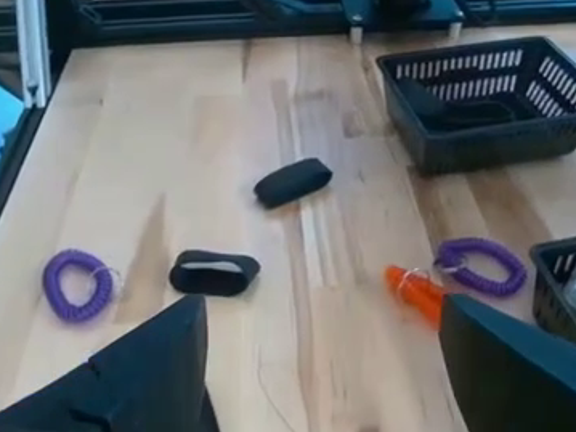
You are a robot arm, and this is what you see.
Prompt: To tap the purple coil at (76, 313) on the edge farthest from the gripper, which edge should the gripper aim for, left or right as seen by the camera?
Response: left

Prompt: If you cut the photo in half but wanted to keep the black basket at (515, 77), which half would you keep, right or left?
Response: right

